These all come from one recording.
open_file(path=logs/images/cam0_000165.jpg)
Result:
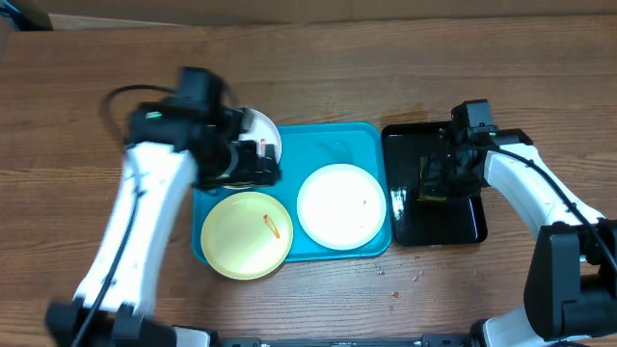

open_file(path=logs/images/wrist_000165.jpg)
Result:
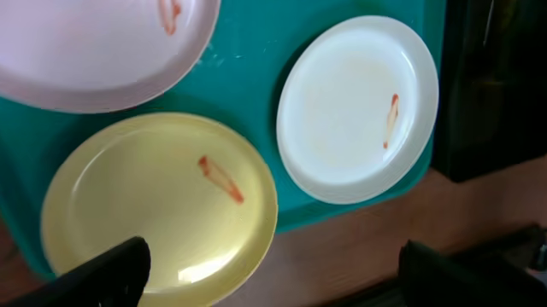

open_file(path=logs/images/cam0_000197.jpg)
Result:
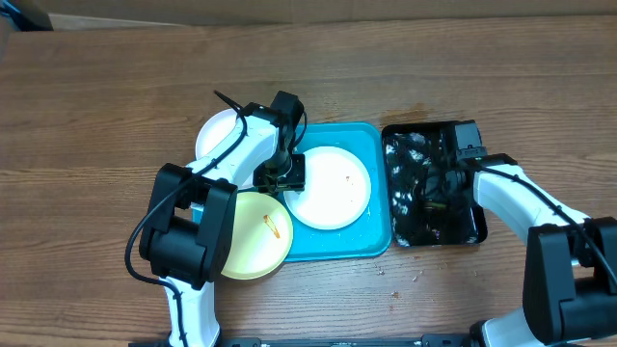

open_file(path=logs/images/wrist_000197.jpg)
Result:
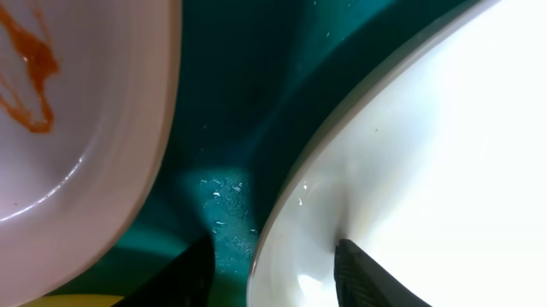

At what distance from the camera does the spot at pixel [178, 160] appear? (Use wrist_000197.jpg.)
I'd say 7.9 centimeters.
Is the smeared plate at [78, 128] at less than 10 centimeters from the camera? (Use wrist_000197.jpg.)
Yes.
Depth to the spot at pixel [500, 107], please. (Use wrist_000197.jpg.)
That's 8.4 centimeters.
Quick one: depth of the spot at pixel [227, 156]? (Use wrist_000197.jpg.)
I'd estimate 8.0 centimeters.
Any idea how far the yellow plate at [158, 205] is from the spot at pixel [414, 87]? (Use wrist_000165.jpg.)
Approximately 30.2 centimeters.
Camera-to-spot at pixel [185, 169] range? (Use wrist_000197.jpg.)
8.1 centimeters or so.
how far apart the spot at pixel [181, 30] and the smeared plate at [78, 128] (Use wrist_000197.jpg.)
Straight line: 3.4 centimeters.
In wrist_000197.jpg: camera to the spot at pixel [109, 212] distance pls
Depth: 6.4 centimeters.
